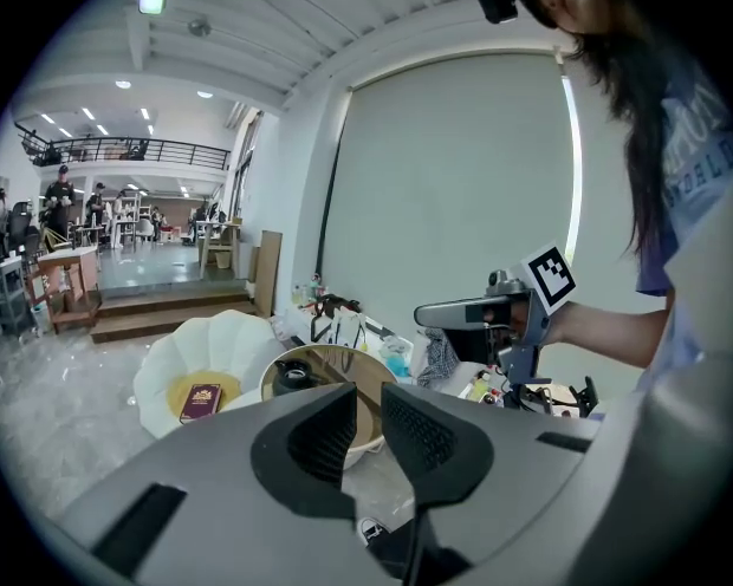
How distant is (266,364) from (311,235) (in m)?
1.13

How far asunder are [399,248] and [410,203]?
291 millimetres

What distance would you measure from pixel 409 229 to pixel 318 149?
3.639 feet

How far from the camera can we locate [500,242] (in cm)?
73.0

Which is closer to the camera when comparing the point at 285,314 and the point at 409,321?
the point at 409,321

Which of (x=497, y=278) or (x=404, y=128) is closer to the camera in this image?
(x=497, y=278)

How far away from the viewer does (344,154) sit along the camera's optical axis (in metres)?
1.33

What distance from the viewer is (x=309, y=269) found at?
162.4cm

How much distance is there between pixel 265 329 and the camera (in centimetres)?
96.5

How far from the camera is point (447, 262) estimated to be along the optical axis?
919mm

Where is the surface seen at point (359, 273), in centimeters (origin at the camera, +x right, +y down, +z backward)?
(-4.9, -14.8, -134.4)

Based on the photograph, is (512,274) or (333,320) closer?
(512,274)

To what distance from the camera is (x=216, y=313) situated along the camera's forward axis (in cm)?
158.2

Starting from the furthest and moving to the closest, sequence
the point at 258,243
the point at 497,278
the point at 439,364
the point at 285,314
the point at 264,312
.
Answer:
the point at 258,243, the point at 264,312, the point at 285,314, the point at 439,364, the point at 497,278

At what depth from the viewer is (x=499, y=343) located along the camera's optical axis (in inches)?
8.01

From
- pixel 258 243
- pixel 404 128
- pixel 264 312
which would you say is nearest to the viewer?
pixel 404 128

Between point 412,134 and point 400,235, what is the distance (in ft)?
2.33

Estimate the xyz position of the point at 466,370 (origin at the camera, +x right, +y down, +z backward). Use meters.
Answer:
(0.462, 0.360, -0.726)

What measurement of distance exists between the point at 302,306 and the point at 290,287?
222 mm

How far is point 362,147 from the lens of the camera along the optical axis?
1200mm

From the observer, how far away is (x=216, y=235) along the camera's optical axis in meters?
2.46

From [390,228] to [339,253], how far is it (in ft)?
1.70

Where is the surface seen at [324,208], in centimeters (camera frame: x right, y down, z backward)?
(-38.4, -77.3, -152.3)
